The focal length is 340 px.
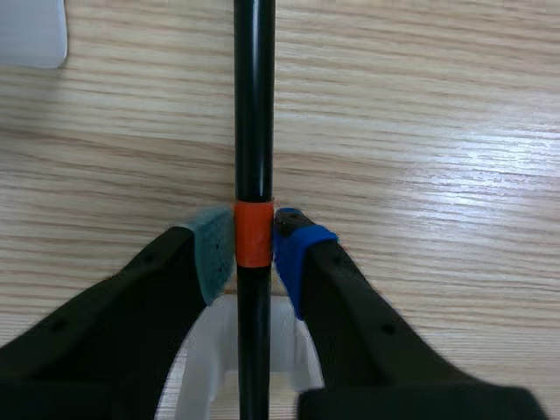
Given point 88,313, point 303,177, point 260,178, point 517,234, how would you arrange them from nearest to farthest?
point 88,313
point 260,178
point 303,177
point 517,234

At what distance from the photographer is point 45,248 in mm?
137

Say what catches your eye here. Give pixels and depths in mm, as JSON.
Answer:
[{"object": "rod", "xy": [254, 105], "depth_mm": 104}]

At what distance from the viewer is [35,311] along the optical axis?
14.7cm

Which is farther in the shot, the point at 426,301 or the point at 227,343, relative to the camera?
the point at 426,301

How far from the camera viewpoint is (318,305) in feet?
0.28

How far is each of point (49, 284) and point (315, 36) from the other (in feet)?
0.48

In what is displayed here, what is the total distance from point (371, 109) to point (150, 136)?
83 mm

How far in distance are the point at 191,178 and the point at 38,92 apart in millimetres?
58

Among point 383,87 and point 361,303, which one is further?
point 383,87

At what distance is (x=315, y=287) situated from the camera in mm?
87

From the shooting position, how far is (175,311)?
0.09 m

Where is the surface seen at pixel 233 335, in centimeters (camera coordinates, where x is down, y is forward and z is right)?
(5.3, 14.3, -2.2)

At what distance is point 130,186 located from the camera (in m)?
0.13

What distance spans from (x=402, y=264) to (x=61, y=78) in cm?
15.3

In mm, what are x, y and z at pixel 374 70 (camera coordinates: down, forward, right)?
(-50, 124, 32)

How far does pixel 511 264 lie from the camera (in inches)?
6.44

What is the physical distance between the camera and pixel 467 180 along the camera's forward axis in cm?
14.4
